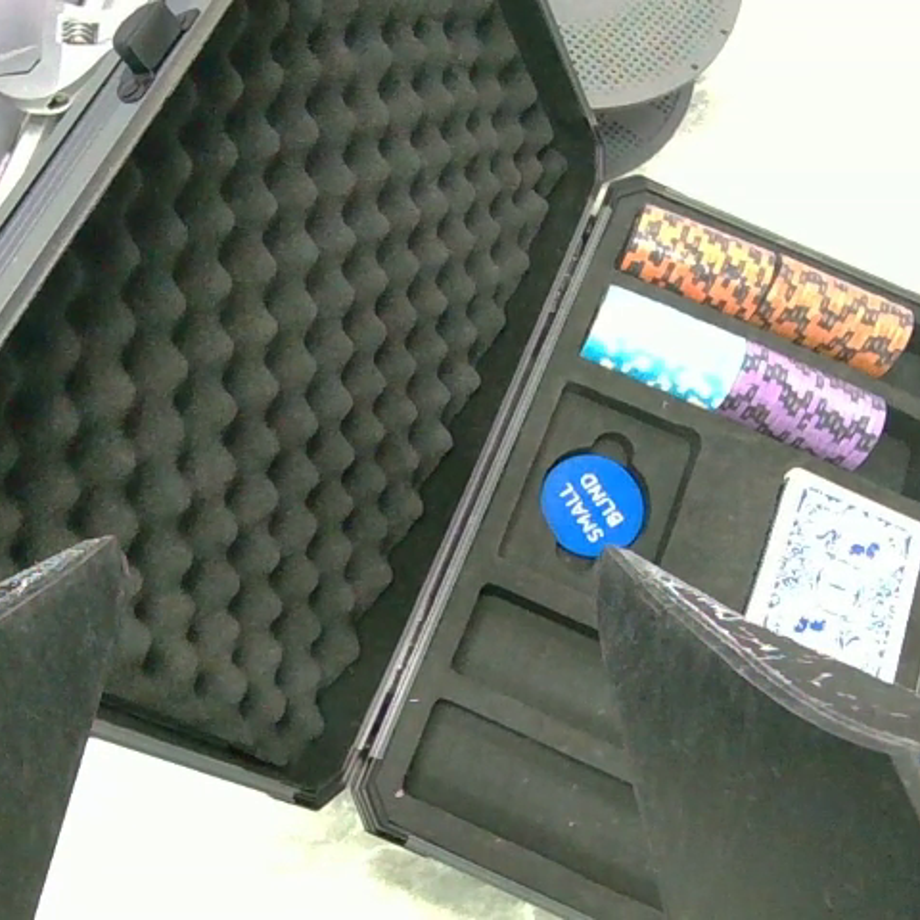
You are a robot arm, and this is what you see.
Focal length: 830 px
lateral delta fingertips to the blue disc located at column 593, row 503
The side-to-side move that centers the gripper on the blue disc located at column 593, row 503 is 98mm right.
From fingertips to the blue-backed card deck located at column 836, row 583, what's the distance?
Right now, the blue-backed card deck located at column 836, row 583 is 286mm from the gripper tips.
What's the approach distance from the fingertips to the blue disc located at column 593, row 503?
The gripper's remaining advance to be level with the blue disc located at column 593, row 503 is 149mm.
